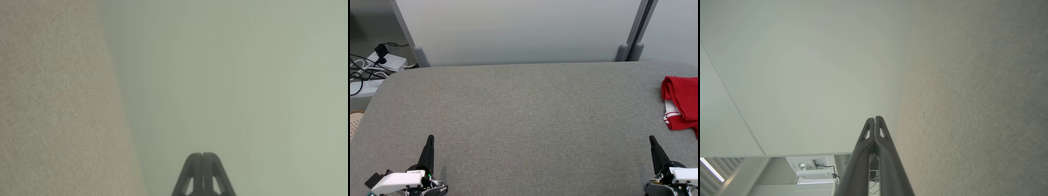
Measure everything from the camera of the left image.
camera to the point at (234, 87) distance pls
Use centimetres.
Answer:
roughly 76.3 cm
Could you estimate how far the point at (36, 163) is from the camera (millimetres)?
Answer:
roughly 211 mm
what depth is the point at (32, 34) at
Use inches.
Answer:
roughly 9.3 in
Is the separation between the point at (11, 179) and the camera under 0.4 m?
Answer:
yes
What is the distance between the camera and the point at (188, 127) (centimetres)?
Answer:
roughly 82.6 cm
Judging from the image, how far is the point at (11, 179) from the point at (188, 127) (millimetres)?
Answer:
roughly 662 mm
